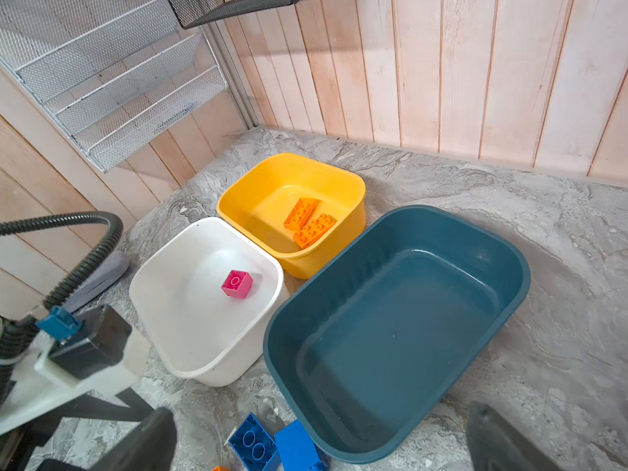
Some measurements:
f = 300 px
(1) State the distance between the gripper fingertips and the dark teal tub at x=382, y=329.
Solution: About 25.3 cm.
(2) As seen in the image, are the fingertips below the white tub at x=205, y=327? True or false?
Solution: True.
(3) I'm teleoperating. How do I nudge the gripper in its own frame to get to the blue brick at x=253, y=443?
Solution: Left 5.8 cm / down 19.5 cm / forward 11.8 cm.
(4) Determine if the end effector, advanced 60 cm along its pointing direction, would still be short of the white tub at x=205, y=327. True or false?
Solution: False.
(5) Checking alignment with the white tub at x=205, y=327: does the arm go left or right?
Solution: Left.
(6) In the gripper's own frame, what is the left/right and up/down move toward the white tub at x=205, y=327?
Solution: Left 15.3 cm / down 19.2 cm.
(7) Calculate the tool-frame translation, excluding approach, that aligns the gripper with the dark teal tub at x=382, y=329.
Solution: Right 7.8 cm / down 13.4 cm.
